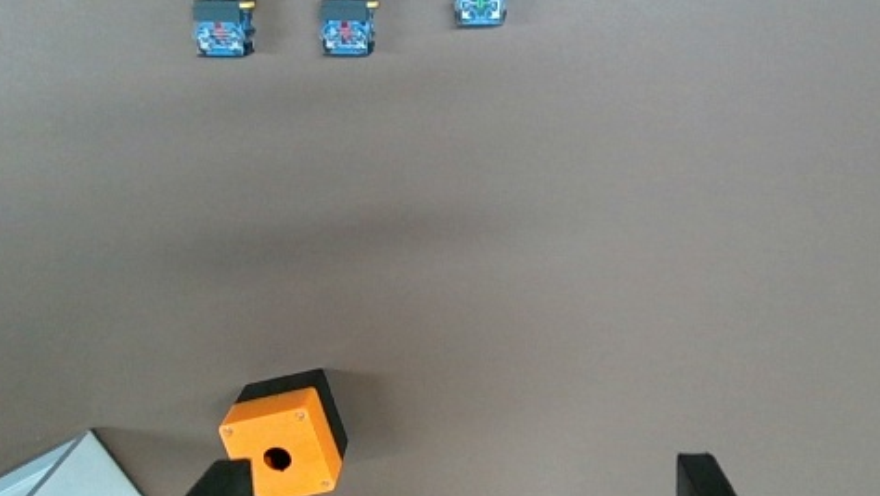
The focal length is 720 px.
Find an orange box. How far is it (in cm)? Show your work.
Pixel: (283, 426)
Endpoints: (227, 451), (341, 426)
Span in pixels = √((341 - 227)² + (451 - 426)²) = 117 px
Physical span ≈ 9.2 cm
Depth = focal length × physical span / span in pixels = 720 × 9.2 / 117 = 56.6 cm
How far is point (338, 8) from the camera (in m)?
0.504
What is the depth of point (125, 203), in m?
0.565
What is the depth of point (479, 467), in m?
0.645
